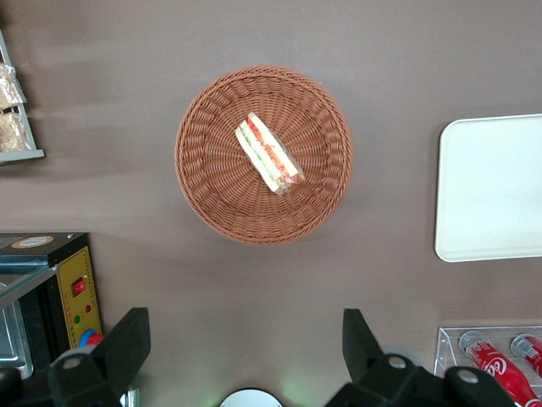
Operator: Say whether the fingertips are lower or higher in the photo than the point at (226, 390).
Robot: higher
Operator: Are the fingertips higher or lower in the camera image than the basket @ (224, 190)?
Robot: lower
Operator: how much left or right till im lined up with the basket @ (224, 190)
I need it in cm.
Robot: 7.3 cm to the left
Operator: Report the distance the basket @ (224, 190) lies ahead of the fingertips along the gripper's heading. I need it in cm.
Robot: 44.1 cm
